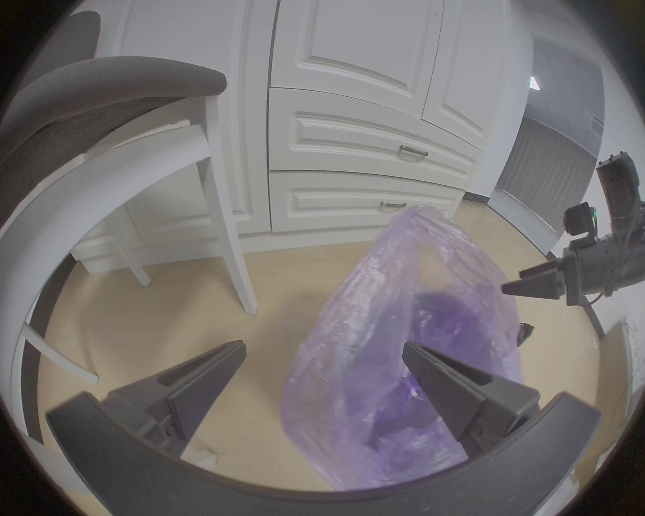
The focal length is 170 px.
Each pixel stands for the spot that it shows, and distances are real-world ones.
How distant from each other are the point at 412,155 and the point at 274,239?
0.49 metres

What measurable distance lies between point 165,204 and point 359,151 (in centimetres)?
51.9

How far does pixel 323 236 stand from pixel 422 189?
39.1 centimetres

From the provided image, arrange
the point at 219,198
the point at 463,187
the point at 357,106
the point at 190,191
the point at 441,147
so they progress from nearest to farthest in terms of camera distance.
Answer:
the point at 219,198
the point at 357,106
the point at 190,191
the point at 441,147
the point at 463,187

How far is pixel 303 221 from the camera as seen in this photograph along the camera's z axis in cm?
51.1

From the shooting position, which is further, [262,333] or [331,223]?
[331,223]

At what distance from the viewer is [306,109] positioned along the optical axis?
0.982 feet

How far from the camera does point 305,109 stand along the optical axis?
300 mm

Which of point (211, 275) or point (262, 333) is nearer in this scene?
point (262, 333)

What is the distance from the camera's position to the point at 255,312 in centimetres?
40.2

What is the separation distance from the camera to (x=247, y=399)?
264mm

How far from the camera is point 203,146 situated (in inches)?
5.69

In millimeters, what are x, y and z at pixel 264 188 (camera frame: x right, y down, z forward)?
(-144, -175, 407)

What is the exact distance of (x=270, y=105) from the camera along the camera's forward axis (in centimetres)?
27.6

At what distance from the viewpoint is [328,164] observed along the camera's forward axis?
0.40 m

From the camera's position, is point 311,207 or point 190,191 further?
point 311,207

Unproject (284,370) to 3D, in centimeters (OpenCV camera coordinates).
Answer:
(-7.8, 23.3, 31.9)

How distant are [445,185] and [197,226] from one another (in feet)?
2.79

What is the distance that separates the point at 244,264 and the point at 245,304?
11.7 centimetres

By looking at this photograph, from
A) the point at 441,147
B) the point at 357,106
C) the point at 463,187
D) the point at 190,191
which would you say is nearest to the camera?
the point at 357,106

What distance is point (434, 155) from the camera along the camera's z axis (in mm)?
444

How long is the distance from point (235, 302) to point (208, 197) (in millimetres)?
304

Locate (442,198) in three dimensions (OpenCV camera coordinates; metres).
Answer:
(0.488, -0.243, 0.595)
